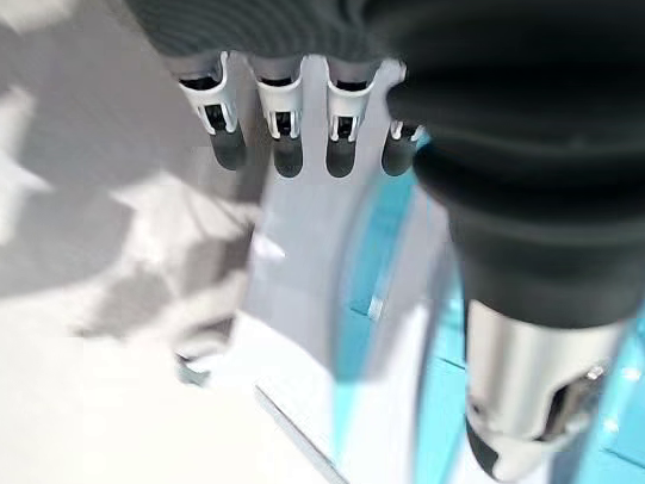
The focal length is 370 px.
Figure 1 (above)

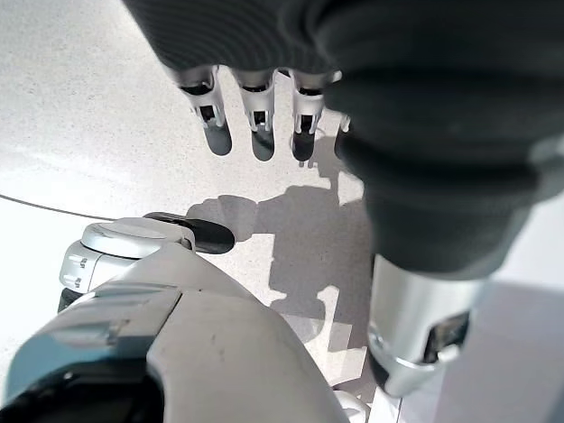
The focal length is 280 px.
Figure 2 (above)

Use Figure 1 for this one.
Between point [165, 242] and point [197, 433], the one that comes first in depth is point [165, 242].
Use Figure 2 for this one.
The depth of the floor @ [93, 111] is 0.572 m.
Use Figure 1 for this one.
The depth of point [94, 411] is 0.626 m.
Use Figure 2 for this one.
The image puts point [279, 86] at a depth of 0.713 m.
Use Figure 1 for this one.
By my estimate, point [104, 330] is 0.614 m from the camera.
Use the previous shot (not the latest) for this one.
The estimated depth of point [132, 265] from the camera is 0.625 m.
